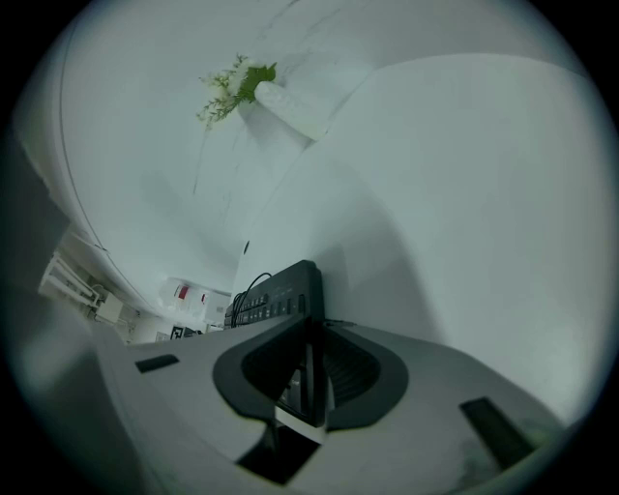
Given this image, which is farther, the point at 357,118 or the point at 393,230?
the point at 357,118

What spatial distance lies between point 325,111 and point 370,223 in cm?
43.5

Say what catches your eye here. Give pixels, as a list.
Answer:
- keyboard (275, 289)

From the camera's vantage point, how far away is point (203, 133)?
0.348m

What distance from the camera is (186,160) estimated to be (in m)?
0.402

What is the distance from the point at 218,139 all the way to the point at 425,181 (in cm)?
57.1

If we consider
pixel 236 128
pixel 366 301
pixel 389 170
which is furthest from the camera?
pixel 236 128

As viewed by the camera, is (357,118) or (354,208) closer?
(354,208)

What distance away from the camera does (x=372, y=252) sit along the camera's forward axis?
125 mm

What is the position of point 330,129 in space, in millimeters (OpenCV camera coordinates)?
(51, -302, 320)

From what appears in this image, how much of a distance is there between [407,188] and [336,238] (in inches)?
3.67

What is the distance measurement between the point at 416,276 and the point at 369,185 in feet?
0.377

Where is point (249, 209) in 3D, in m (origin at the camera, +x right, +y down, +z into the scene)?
(-0.273, -0.159, 0.611)

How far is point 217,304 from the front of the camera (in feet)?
3.873

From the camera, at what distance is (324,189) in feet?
0.782

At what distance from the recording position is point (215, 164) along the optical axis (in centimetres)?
43.9

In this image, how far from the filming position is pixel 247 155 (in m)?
0.434

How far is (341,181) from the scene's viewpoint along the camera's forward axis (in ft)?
0.672
